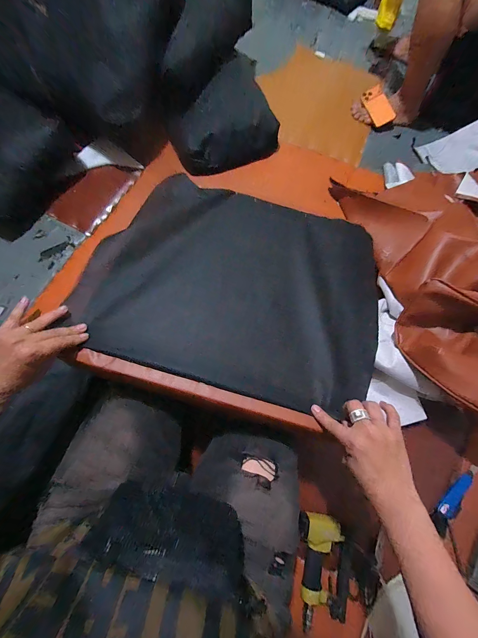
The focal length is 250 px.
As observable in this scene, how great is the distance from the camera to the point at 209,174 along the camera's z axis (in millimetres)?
875

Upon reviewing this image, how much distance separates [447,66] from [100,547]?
146.0 centimetres

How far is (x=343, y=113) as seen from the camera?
947 mm

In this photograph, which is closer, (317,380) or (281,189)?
(317,380)

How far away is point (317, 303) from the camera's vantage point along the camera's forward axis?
0.521 meters

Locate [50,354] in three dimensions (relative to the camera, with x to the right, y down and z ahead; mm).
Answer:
(-292, 54, 383)

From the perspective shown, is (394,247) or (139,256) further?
(394,247)

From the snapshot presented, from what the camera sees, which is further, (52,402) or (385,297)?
(385,297)

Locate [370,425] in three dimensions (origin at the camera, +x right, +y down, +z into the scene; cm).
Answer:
(19.5, 15.8, 36.8)

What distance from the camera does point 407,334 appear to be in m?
0.630

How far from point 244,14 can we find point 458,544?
64.91 inches

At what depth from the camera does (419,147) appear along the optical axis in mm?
914

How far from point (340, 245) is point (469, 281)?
0.320 meters

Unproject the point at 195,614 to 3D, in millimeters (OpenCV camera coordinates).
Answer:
(-38, 259, 217)

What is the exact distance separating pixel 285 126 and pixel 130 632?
1224 millimetres

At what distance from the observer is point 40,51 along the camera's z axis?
2.357 feet

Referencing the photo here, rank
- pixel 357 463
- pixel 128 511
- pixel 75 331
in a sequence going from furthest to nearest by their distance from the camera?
pixel 75 331, pixel 357 463, pixel 128 511

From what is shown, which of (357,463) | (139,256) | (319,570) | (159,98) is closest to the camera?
(357,463)

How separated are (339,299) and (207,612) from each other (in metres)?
0.504

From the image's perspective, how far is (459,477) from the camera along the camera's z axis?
2.097ft

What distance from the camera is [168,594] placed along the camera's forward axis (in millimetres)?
229

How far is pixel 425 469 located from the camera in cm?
66.2

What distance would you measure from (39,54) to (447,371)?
1415 mm
